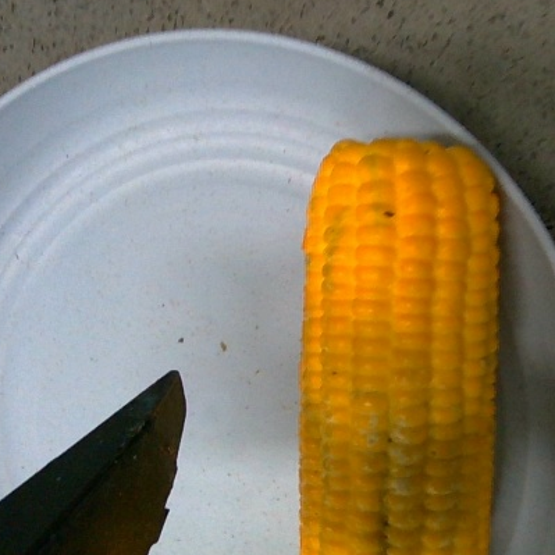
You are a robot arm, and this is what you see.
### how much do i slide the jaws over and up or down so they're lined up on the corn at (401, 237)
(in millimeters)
right: 1 and up: 15

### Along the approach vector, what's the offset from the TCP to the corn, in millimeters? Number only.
28

